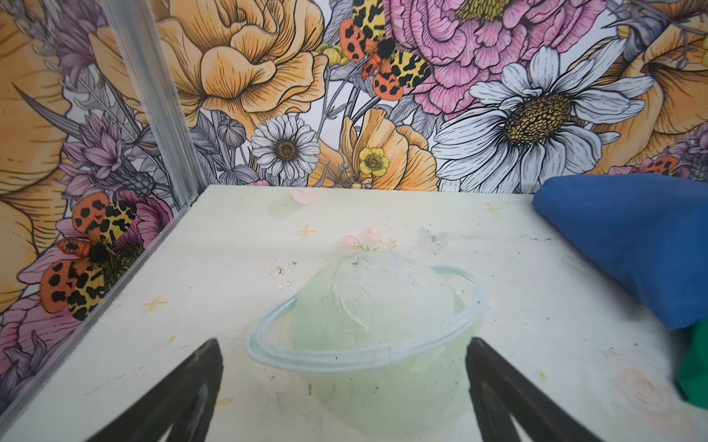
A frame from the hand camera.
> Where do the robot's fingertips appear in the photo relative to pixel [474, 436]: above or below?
Above
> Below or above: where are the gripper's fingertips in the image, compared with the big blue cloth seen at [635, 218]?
Below
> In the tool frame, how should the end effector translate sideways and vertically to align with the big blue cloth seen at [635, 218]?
Right 35.2 cm, then down 5.1 cm
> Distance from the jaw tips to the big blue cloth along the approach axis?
19.9 cm
